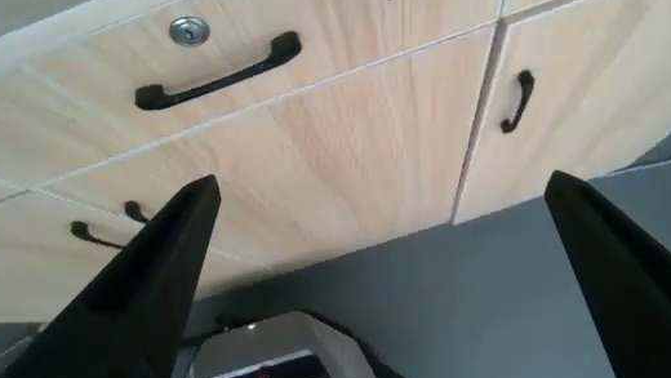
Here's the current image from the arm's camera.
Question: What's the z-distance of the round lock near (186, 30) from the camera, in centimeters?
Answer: About 27.4 cm from the camera.

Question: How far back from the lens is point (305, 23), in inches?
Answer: 11.8 in or so.

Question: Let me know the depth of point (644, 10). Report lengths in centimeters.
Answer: It's 41.3 cm away.

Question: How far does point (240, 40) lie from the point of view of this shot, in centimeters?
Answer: Approximately 29.5 cm.

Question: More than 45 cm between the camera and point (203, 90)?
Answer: No

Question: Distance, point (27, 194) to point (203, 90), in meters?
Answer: Roughly 0.222 m in a straight line.

